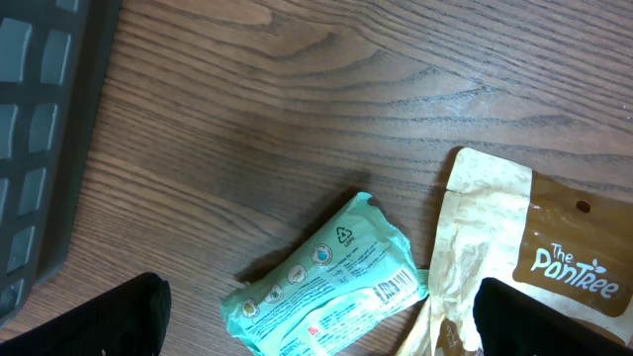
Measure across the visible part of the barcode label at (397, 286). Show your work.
Actual span ≈ 2.4 cm
Edge pixels: (379, 298), (413, 277)
Span in the image = sqrt((413 - 379)^2 + (298 - 277)^2) = 40 px
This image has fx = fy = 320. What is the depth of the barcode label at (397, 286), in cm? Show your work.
Depth = focal length * actual span / span in the image = 320 * 2.4 / 40 = 19.2 cm
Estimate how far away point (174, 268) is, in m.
0.233
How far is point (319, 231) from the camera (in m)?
0.193
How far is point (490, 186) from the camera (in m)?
0.182
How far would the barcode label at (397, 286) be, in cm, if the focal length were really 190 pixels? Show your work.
Depth = focal length * actual span / span in the image = 190 * 2.4 / 40 = 11.4 cm
